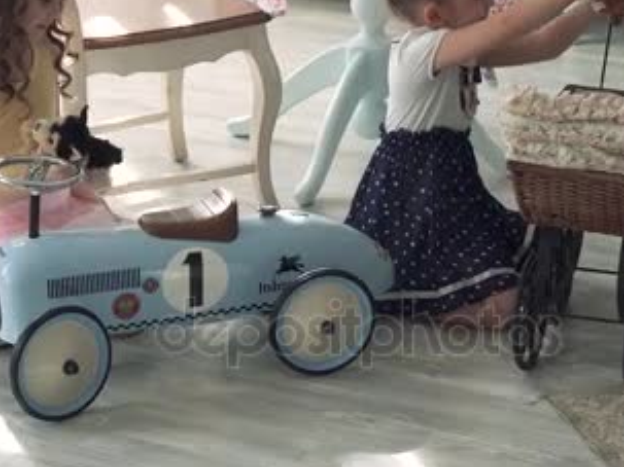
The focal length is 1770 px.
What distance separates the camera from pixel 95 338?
8.69 feet

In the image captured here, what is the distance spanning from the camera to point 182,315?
2727 millimetres

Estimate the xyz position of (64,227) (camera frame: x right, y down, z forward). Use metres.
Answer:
(-0.40, -0.01, 2.91)

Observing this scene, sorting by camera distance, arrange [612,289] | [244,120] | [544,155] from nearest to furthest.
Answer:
[544,155]
[612,289]
[244,120]

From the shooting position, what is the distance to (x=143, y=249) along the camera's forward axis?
2.67 meters

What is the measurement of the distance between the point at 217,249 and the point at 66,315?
253 mm

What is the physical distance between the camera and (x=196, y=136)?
3.96 meters

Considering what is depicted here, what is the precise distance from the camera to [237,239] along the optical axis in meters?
2.73

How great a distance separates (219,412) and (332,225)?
0.36 metres

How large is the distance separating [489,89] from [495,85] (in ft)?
0.06

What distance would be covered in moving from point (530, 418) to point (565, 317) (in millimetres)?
361

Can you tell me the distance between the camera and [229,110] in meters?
4.14

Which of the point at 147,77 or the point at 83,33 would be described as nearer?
the point at 83,33

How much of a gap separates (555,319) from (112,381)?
2.36ft

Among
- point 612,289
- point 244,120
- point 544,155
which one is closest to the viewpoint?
point 544,155

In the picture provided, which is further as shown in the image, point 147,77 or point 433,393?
point 147,77

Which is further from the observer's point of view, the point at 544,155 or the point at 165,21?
the point at 165,21

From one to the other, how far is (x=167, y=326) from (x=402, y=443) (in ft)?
1.43

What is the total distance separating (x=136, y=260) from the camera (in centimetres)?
266

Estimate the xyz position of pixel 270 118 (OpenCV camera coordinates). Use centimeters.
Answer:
(-8, -22, 339)

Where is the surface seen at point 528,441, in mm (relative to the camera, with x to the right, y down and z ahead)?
(314, 302, 2576)

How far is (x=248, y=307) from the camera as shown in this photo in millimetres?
2768

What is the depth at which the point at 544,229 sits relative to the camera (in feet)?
8.90
